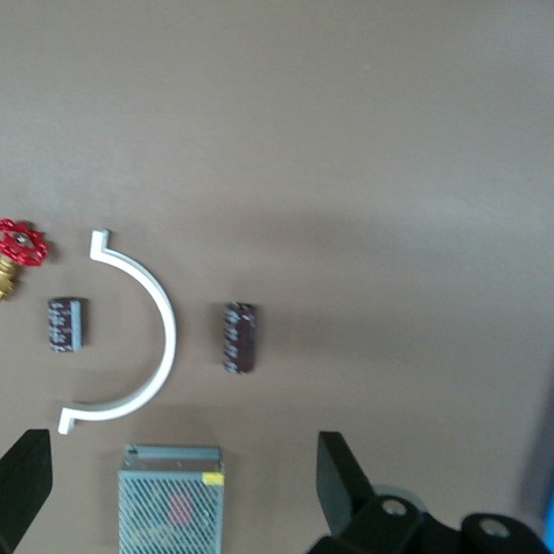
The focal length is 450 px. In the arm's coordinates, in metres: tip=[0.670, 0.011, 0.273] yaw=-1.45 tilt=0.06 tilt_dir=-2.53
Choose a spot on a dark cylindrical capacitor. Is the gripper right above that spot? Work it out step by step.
Dark cylindrical capacitor: pixel (64, 309)
Going straight down, the gripper lands at: (194, 310)
Gap right in the picture ≈ -0.116 m
Gap up in the picture ≈ 0.009 m
Picture right, in the arm's axes = (cos(yaw), sin(yaw)) = (cos(-1.45), sin(-1.45)) = (0.121, -0.993)
Picture up, in the arm's axes = (-sin(yaw), cos(yaw)) = (0.993, 0.121)
Move = gap right × picture right + gap up × picture up = -0.116 × (0.121, -0.993) + 0.009 × (0.993, 0.121) = (-0.005, 0.116) m
Goal = tip + move = (0.670, 0.011) + (-0.005, 0.116) = (0.665, 0.127) m
Distance to move = √((-0.005)² + 0.116²) = 0.116 m
Lined up (within 0.02 m)? 0.116 ≥ 0.02, so no
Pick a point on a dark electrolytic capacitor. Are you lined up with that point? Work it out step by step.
Dark electrolytic capacitor: pixel (238, 314)
Going straight down, the gripper lands at: (194, 310)
Gap right in the picture ≈ 0.040 m
Gap up in the picture ≈ 0.001 m
Picture right, in the arm's axes = (cos(yaw), sin(yaw)) = (cos(-1.45), sin(-1.45)) = (0.121, -0.993)
Picture up, in the arm's axes = (-sin(yaw), cos(yaw)) = (0.993, 0.121)
Move = gap right × picture right + gap up × picture up = 0.040 × (0.121, -0.993) + 0.001 × (0.993, 0.121) = (0.006, -0.040) m
Goal = tip + move = (0.670, 0.011) + (0.006, -0.040) = (0.676, -0.029) m
Distance to move = √(0.006² + (-0.040)²) = 0.040 m
Lined up (within 0.02 m)? 0.040 ≥ 0.02, so no
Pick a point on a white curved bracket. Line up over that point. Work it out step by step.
White curved bracket: pixel (96, 413)
Going straight down, the gripper lands at: (194, 310)
Gap right in the picture ≈ -0.095 m
Gap up in the picture ≈ -0.093 m
Picture right, in the arm's axes = (cos(yaw), sin(yaw)) = (cos(-1.45), sin(-1.45)) = (0.121, -0.993)
Picture up, in the arm's axes = (-sin(yaw), cos(yaw)) = (0.993, 0.121)
Move = gap right × picture right + gap up × picture up = -0.095 × (0.121, -0.993) + (-0.093) × (0.993, 0.121) = (-0.104, 0.083) m
Goal = tip + move = (0.670, 0.011) + (-0.104, 0.083) = (0.566, 0.094) m
Distance to move = √((-0.104)² + 0.083²) = 0.133 m
Lined up to begin with (within 0.02 m)? 0.133 ≥ 0.02, so no
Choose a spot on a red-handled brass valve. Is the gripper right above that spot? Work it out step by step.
Red-handled brass valve: pixel (23, 247)
Going straight down, the gripper lands at: (194, 310)
Gap right in the picture ≈ -0.143 m
Gap up in the picture ≈ 0.066 m
Picture right, in the arm's axes = (cos(yaw), sin(yaw)) = (cos(-1.45), sin(-1.45)) = (0.121, -0.993)
Picture up, in the arm's axes = (-sin(yaw), cos(yaw)) = (0.993, 0.121)
Move = gap right × picture right + gap up × picture up = -0.143 × (0.121, -0.993) + 0.066 × (0.993, 0.121) = (0.048, 0.150) m
Goal = tip + move = (0.670, 0.011) + (0.048, 0.150) = (0.718, 0.161) m
Distance to move = √(0.048² + 0.150²) = 0.157 m
Lined up (within 0.02 m)? 0.157 ≥ 0.02, so no
